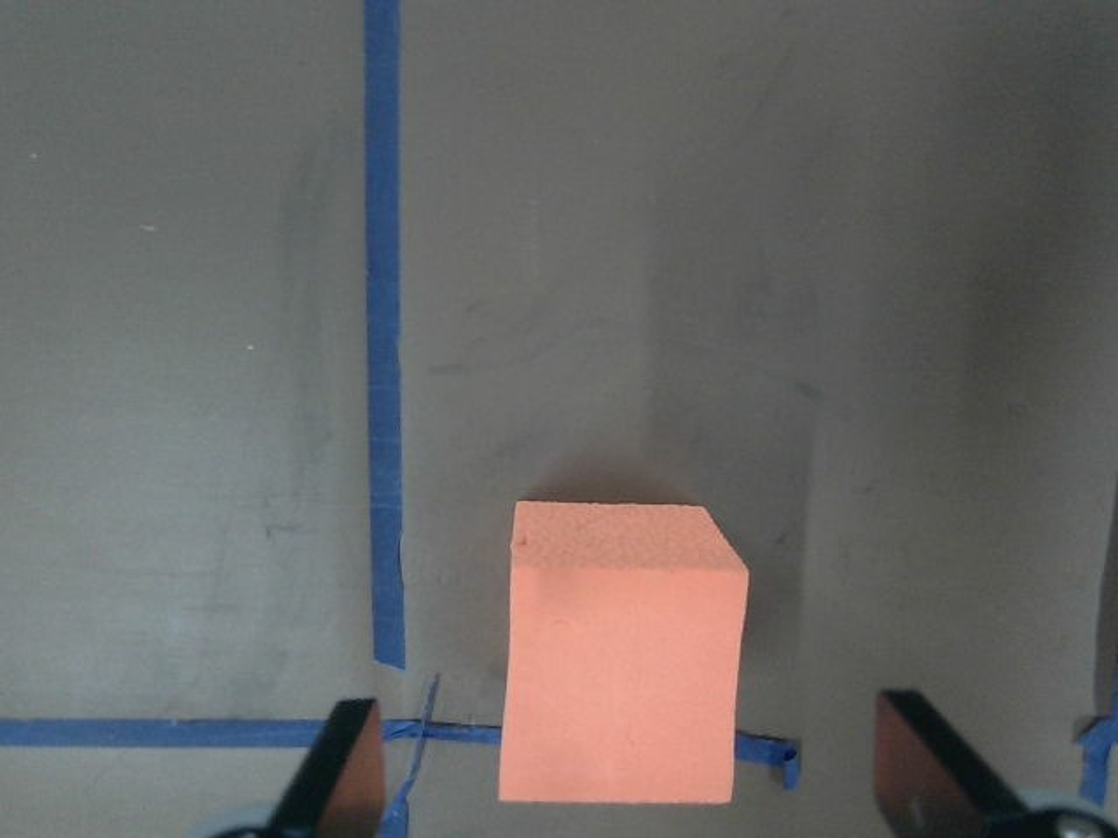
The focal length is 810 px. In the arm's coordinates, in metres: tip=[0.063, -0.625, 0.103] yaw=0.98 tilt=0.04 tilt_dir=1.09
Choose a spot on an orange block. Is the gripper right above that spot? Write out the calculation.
Orange block: pixel (626, 618)
Spot straight below the gripper: (608, 647)
Offset right in the picture ≈ 0.004 m
Offset up in the picture ≈ 0.006 m
Picture right, in the arm's axes = (cos(yaw), sin(yaw)) = (cos(0.98), sin(0.98)) = (0.557, 0.830)
Picture up, in the arm's axes = (-sin(yaw), cos(yaw)) = (-0.830, 0.557)
Move = offset right × picture right + offset up × picture up = 0.004 × (0.557, 0.830) + 0.006 × (-0.830, 0.557) = (-0.003, 0.007) m
Target = tip + move = (0.063, -0.625) + (-0.003, 0.007) = (0.060, -0.618) m
Distance to move = √((-0.003)² + 0.007²) = 0.008 m
Lined up (within 0.02 m)? 0.008 < 0.02, so yes
